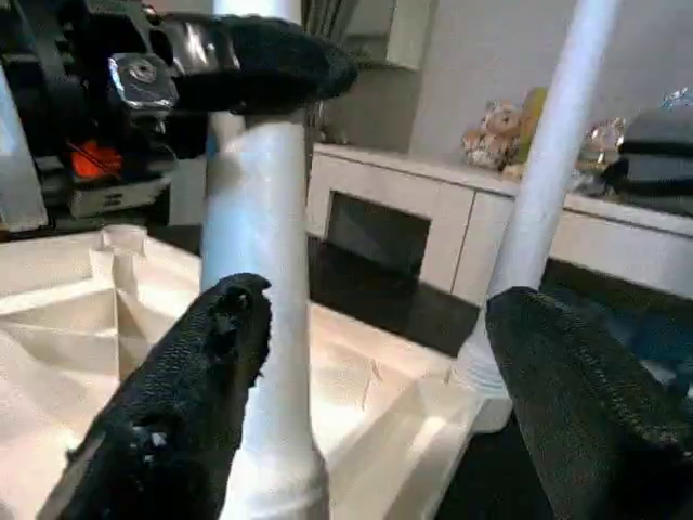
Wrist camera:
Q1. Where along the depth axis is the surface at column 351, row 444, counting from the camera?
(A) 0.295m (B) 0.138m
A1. (A) 0.295m

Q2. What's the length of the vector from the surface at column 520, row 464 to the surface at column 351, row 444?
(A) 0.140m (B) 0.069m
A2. (A) 0.140m

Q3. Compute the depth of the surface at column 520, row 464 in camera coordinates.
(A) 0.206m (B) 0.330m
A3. (B) 0.330m

